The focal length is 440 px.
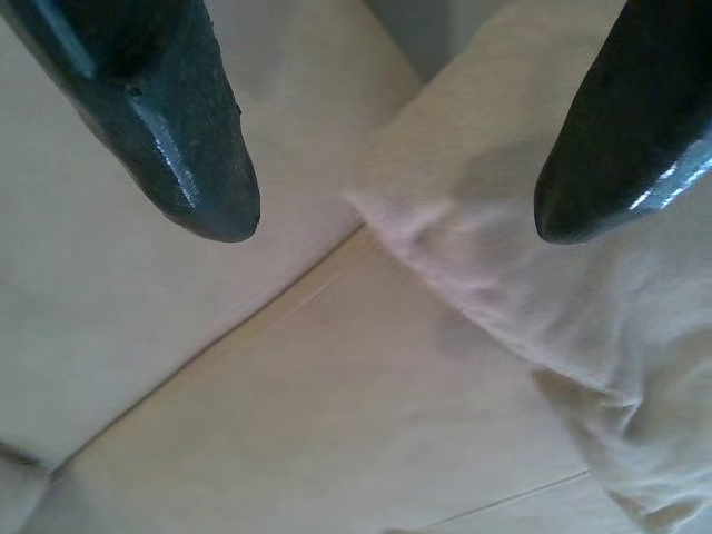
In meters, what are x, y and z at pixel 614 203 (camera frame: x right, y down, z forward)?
(0.046, -0.012, 0.078)

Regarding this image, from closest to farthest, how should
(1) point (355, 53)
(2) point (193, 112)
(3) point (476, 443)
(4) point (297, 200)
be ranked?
(2) point (193, 112) → (1) point (355, 53) → (4) point (297, 200) → (3) point (476, 443)

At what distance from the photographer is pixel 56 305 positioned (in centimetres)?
35.0

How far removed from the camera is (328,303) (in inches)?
12.10

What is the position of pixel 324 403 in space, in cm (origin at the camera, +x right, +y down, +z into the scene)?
(-2.5, 10.6, 35.5)

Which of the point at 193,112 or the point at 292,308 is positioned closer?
the point at 193,112

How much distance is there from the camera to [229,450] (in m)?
0.421

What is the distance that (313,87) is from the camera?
21.5cm

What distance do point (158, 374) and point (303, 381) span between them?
14.4 centimetres

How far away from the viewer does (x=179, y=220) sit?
8.0 cm

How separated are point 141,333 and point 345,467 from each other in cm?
21.1

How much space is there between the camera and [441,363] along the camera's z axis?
0.999ft

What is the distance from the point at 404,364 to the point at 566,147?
0.244 meters

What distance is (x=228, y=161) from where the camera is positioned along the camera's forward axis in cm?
7.8

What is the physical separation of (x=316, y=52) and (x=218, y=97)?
6.24 inches

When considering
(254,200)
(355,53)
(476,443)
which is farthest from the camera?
(476,443)

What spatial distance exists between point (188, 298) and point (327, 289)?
11.0 centimetres

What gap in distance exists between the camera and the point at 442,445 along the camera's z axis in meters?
0.351

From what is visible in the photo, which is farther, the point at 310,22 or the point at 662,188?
the point at 310,22

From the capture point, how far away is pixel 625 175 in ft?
0.237

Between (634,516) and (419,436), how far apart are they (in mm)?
163

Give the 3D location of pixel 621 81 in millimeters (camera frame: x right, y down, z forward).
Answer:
(42, -30, 70)

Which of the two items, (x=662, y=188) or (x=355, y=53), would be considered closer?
(x=662, y=188)
